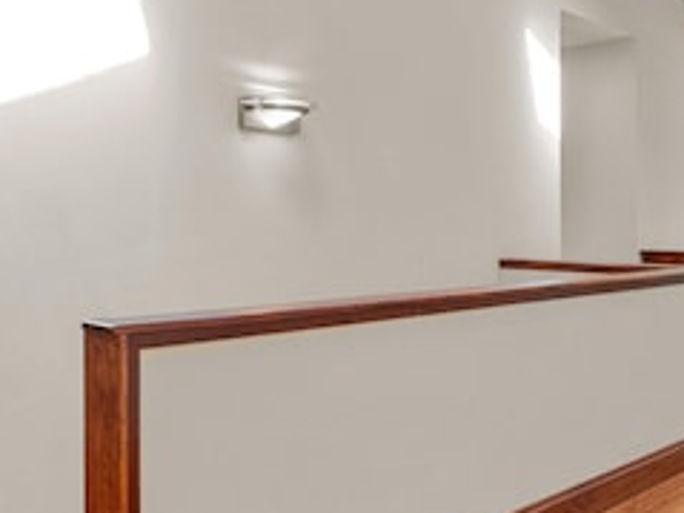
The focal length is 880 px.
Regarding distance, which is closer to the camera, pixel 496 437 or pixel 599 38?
pixel 496 437

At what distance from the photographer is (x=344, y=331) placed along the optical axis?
229cm

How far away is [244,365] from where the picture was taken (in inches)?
80.6

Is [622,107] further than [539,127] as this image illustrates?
Yes

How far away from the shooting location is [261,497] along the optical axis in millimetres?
2100

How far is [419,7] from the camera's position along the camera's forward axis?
4471 mm

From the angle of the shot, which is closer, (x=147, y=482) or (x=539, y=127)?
(x=147, y=482)

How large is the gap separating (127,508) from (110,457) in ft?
0.37

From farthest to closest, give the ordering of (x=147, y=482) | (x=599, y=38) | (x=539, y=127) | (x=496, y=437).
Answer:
(x=599, y=38) > (x=539, y=127) > (x=496, y=437) > (x=147, y=482)

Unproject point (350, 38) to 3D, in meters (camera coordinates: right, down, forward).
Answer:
(0.03, -1.02, 4.10)

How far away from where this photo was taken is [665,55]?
6.57m

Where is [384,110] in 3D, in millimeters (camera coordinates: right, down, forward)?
(191, -706, 4266)

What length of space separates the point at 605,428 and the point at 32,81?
2.42 metres

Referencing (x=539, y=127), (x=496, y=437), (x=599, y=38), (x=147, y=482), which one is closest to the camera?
(x=147, y=482)

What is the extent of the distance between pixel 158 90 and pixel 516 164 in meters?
2.46

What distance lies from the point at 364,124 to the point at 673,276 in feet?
4.92

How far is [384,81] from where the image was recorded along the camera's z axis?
4269mm

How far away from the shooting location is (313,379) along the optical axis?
87.4 inches

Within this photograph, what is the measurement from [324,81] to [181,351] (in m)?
2.32

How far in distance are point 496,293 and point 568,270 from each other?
6.26 ft

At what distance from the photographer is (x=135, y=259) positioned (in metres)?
3.15

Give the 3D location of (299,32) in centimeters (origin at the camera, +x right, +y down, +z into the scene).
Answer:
(-20, -98, 385)

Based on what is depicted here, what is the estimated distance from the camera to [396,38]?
433 cm
